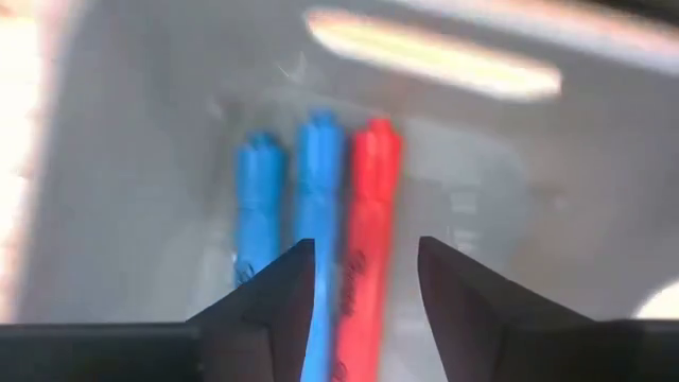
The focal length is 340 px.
whats the distance to the red marker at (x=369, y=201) from the gripper fingers
Report lengths in cm. -> 2.1
